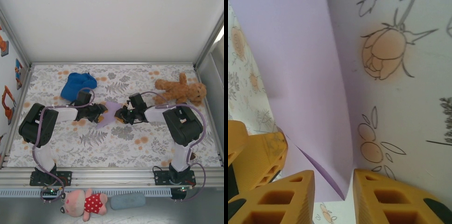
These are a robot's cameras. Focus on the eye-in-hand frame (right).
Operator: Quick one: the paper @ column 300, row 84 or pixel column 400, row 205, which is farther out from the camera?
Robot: paper @ column 300, row 84
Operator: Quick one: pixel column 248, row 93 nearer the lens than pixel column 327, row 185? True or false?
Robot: False.
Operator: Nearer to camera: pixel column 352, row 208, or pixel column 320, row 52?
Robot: pixel column 320, row 52
